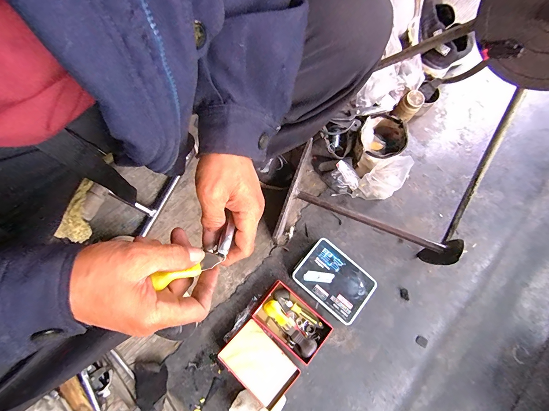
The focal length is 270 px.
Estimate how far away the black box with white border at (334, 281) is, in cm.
61.7
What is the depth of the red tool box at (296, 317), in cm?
60.8
